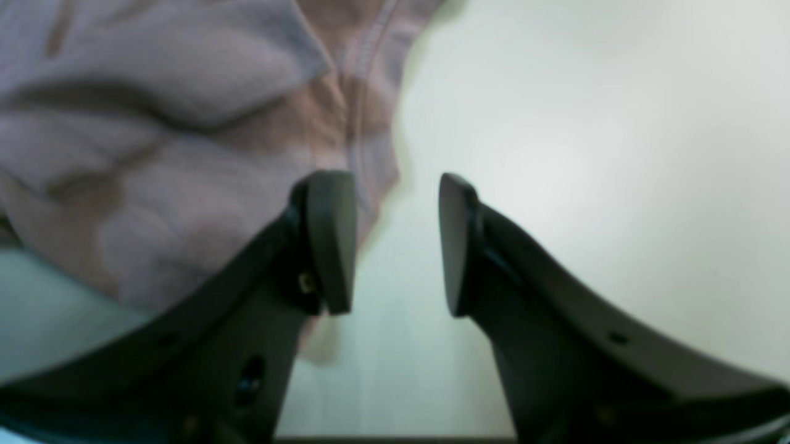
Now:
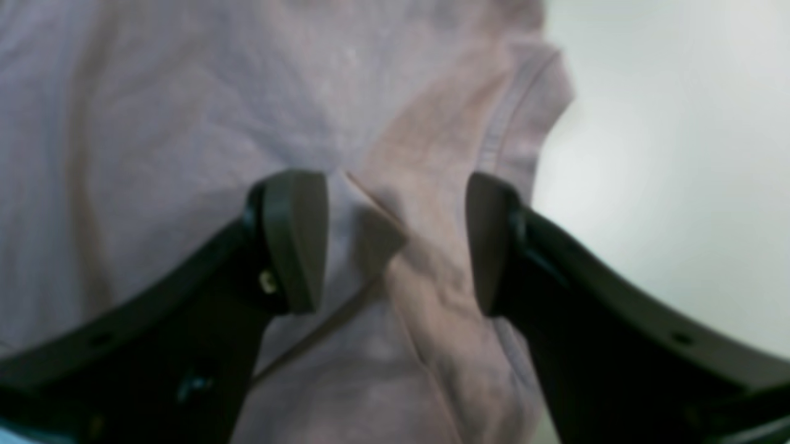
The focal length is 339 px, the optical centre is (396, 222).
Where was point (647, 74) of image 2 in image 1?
[561, 28]
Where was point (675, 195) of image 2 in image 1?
[584, 125]
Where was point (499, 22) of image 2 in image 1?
out of view
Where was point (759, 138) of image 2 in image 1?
[653, 85]
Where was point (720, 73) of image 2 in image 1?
[621, 31]
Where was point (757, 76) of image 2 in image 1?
[651, 37]
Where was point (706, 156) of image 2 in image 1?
[609, 97]
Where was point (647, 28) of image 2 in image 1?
out of view
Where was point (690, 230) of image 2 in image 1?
[596, 155]
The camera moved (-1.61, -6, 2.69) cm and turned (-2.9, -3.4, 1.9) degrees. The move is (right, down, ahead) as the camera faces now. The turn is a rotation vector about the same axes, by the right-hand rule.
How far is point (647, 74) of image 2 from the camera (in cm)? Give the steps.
Same point in image 1: (561, 28)
Lens distortion: small
Corrected for the turn = (561, 28) rotated by (2.9, 3.4, -1.9) degrees = (585, -8)
Parallax in y = -8 - 74 = -82 px
Pixels from centre = -8 - 222 = -230 px
Depth = (focal length * move down - pixels from centre * move ahead) / parallax = (339 * (-6) - (-230) * 2.69) / (-82) = (-2034 - (-618.7)) / (-82) = -1415.3 / (-82) = 17.3 cm
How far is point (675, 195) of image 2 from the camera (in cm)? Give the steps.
Same point in image 1: (584, 125)
Lens distortion: small
Corrected for the turn = (584, 125) rotated by (2.9, 3.4, -1.9) degrees = (611, 95)
Parallax in y = 95 - 195 = -100 px
Pixels from centre = 95 - 222 = -127 px
Depth = (focal length * move down - pixels from centre * move ahead) / parallax = (339 * (-6) - (-127) * 2.69) / (-100) = (-2034 - (-341.63)) / (-100) = -1692.37 / (-100) = 16.9 cm
